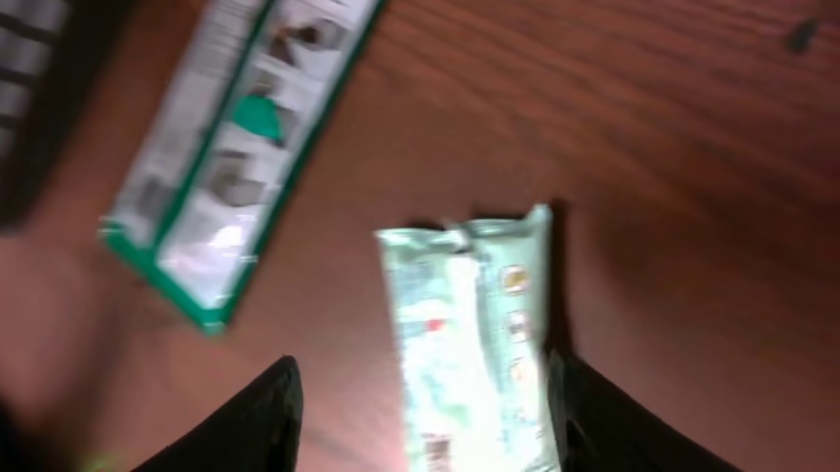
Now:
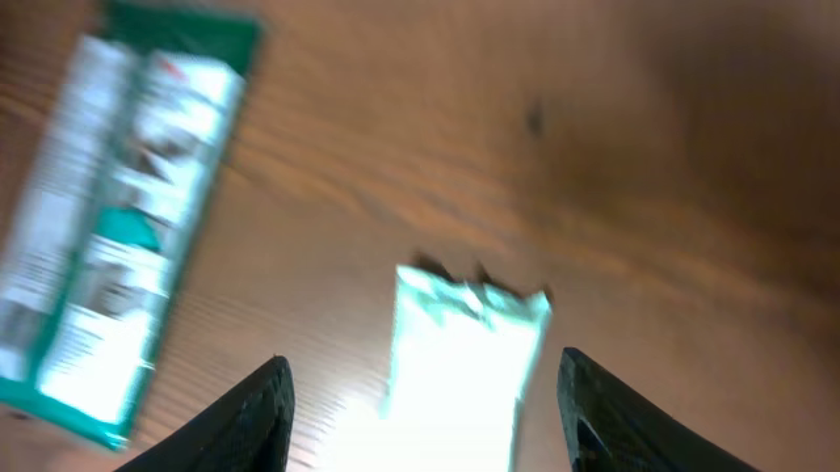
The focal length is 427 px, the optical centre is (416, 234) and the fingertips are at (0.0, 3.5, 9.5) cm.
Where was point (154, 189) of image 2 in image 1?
[288, 80]
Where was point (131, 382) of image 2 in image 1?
[232, 274]
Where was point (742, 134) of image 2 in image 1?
out of view
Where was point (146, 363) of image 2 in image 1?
[249, 258]
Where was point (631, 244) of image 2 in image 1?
out of view
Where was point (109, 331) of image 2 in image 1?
[223, 218]
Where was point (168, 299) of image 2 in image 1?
[280, 194]
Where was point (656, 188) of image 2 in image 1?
out of view
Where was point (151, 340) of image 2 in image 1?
[258, 235]
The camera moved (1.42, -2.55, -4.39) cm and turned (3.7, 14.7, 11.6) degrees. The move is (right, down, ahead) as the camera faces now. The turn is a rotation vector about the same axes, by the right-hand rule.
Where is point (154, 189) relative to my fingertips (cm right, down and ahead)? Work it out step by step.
Same point in image 1: (288, 80)
Lens distortion: small
Without the rotation = (288, 80) rotated by (-3.7, -14.7, -11.6) degrees = (130, 136)
Parallax in y = 136 − 189 = -53 px
Pixels from centre = 136 − 234 = -98 px
Depth = (focal length × move down − pixels from centre × move ahead) ÷ parallax = (427 × (-2.55) − (-98) × (-4.39)) ÷ (-53) = (-1088.85 − 430.22) ÷ (-53) = -1519.07 ÷ (-53) = 28.7 cm
Right of the camera ≈ -17.8 cm
Down from the camera ≈ -3.0 cm
From the fingertips = (right, down, depth) − fingertips = (-17.8, -3.0, 28.7) − (0.0, 3.5, 9.5) = (-17.8, -6.5, 19.2) cm
Between the fingers? no
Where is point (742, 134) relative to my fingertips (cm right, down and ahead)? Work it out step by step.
Same point in image 1: out of view, so can't triangulate
Estimated depth ≈ 23.3 cm
Right of the camera ≈ 18.0 cm
Down from the camera ≈ -5.5 cm
From the fingertips = (right, down, depth) − fingertips = (18.0, -5.5, 23.3) − (0.0, 3.5, 9.5) = (18.0, -9.0, 13.8) cm
Between the fingers? no
